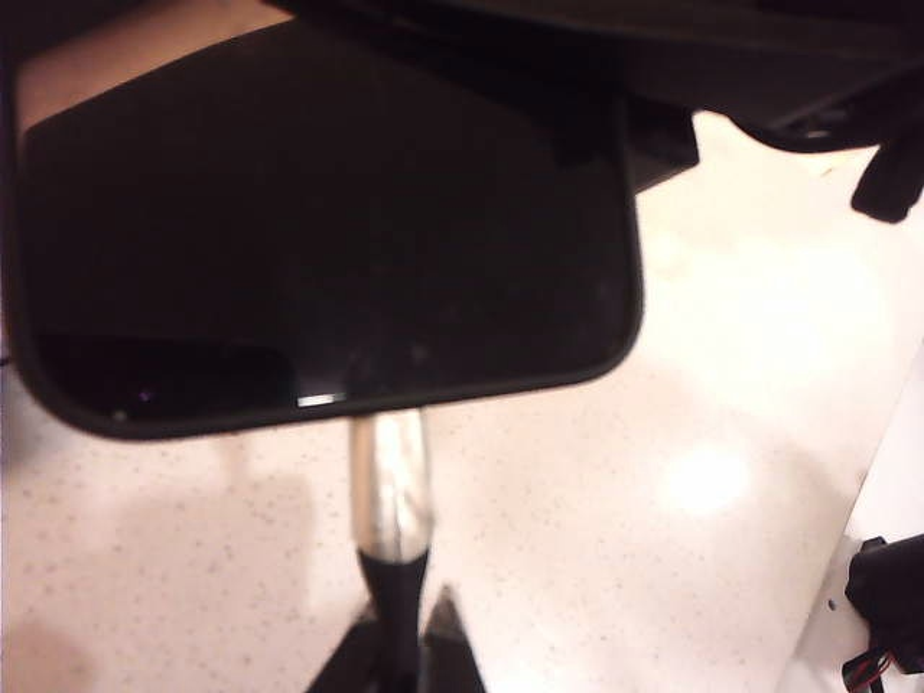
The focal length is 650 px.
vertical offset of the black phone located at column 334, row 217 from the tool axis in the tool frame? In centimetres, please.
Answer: up by 5.5cm
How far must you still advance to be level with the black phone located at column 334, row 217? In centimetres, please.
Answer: about 1.0cm
